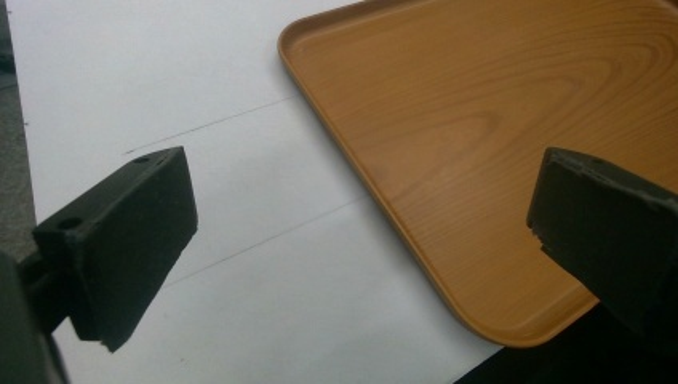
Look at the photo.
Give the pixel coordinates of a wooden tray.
<494, 120>
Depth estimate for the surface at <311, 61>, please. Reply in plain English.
From where the picture was taken, the surface at <311, 61> is about 26.2 cm away.
